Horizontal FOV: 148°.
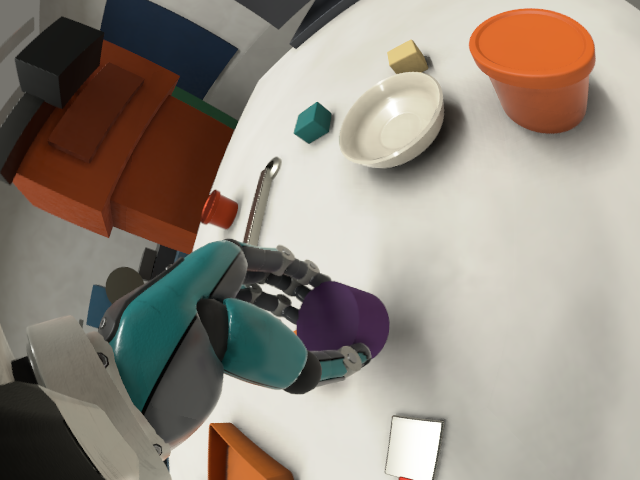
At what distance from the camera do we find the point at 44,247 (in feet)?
6.218

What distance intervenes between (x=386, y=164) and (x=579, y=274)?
0.472 ft

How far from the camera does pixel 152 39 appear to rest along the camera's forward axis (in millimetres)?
1876

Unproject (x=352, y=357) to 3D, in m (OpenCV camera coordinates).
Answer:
(0.012, 0.043, 0.083)

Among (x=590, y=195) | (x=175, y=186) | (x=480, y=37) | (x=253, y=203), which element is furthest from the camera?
(x=175, y=186)

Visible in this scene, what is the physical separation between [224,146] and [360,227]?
1.148 m

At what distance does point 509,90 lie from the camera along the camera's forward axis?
9.4 centimetres

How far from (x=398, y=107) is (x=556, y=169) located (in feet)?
0.476

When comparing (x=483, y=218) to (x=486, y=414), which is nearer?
(x=486, y=414)

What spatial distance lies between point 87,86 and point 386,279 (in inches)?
48.41

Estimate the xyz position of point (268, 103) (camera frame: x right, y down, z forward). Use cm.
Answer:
(-12.8, -34.0, 54.3)

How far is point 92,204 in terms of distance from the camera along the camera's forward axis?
60.3 centimetres

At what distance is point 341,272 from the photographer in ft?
0.643

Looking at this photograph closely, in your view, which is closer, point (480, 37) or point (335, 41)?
point (480, 37)

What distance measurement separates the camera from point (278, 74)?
24.21 inches

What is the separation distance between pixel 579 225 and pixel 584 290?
3.5 cm

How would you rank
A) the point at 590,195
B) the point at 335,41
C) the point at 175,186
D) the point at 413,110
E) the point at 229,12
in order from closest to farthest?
the point at 590,195
the point at 413,110
the point at 335,41
the point at 175,186
the point at 229,12

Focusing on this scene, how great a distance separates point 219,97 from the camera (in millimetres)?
2934

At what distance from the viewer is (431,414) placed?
107mm

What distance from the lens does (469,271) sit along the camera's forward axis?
0.124 m

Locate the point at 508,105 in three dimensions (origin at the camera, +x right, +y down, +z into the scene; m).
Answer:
(0.120, -0.086, 0.109)

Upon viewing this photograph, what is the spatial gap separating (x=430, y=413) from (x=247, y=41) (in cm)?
328.8

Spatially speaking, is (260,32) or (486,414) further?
(260,32)
